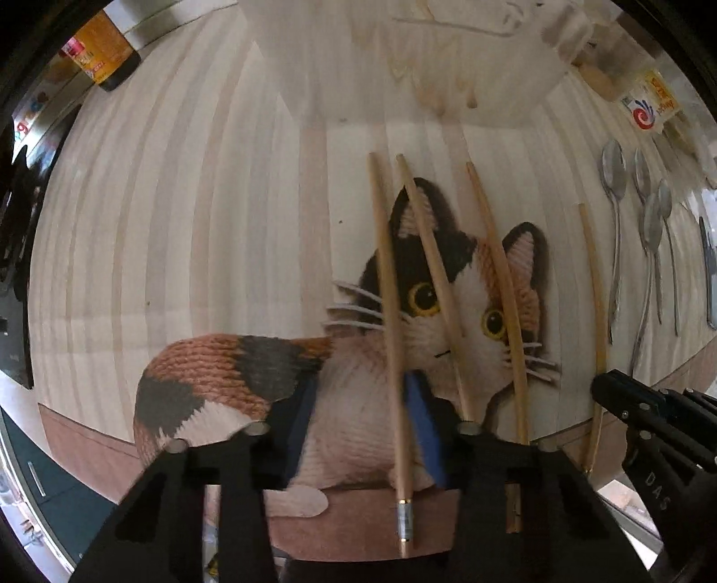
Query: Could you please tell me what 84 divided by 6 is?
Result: 84 divided by 6 is 14.
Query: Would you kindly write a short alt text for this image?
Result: Wooden sticks and spoons on a cat-print table covering, seen from a gripper's camera.
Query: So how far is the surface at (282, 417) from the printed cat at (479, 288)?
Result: 107 mm
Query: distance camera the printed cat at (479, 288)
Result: 128 mm
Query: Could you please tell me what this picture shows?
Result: It shows a black gripper over a striped surface printed with a calico cat, with thin wooden sticks and several metal spoons lying on it.
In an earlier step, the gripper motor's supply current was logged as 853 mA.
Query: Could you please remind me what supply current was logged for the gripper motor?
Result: The logged supply current was 853 mA.
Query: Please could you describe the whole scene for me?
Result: A wide-angle camera looks down on a pale striped surface with a large picture of a calico cat. Four thin wooden sticks lie across it, with metal spoons to the right and a translucent plastic container at the top. Dark gripper parts fill the bottom edge, and an orange item with a dark end is in the upper left corner.
